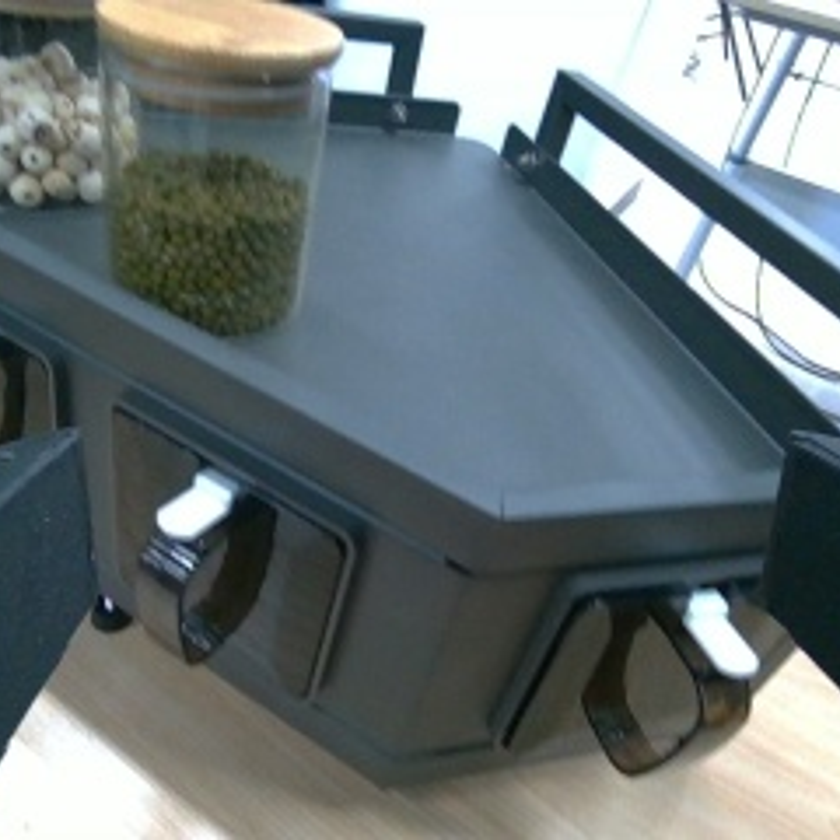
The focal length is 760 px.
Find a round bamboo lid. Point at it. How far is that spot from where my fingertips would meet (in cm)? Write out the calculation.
Where the fingertips would meet: at (418, 463), depth: about 11.2 cm
Round bamboo lid: at (250, 40), depth: about 19.1 cm
Ahead = object depth - fingertip depth = 19.1 - 11.2 = 7.9 cm
Right of the fingertips: about -3.6 cm
Down from the fingertips: about -10.2 cm
Distance = sqrt(ahead^2 + right^2 + down^2) = sqrt(7.9^2 + (-3.6)^2 + (-10.2)^2) = 13.4 cm
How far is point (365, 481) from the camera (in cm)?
18.6
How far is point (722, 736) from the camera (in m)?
0.204
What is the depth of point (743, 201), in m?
0.259
